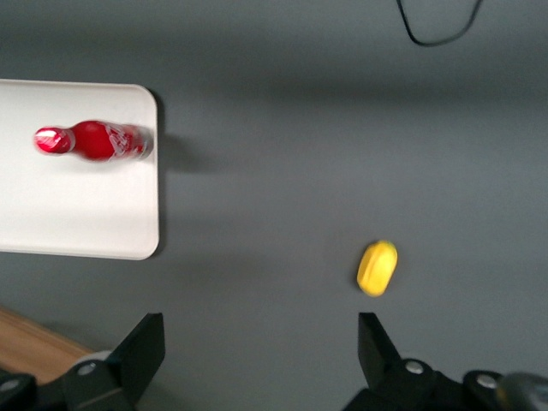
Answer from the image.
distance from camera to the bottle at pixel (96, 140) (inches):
14.8
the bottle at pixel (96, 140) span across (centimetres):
4.5
